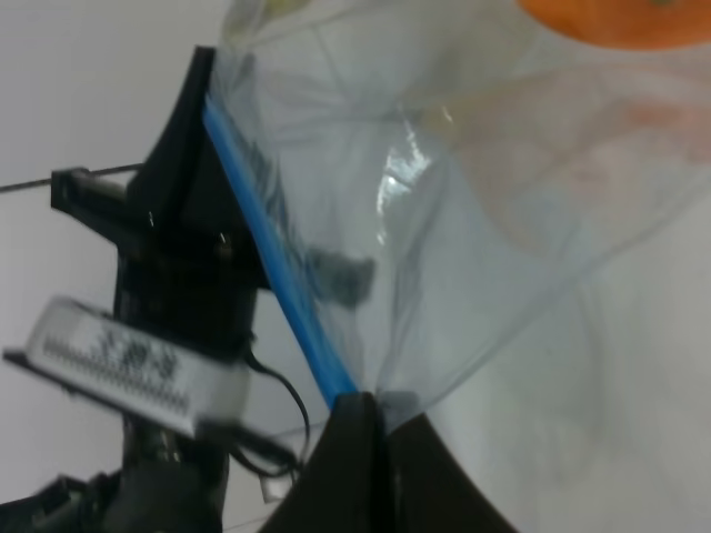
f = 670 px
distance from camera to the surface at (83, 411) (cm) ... 77.7
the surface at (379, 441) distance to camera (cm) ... 9.9
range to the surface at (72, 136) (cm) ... 70.7
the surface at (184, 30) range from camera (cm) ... 70.5
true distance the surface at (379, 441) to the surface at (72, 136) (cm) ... 69.7
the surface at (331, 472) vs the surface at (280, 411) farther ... surface at (280, 411)
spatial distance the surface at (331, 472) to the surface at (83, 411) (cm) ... 76.5
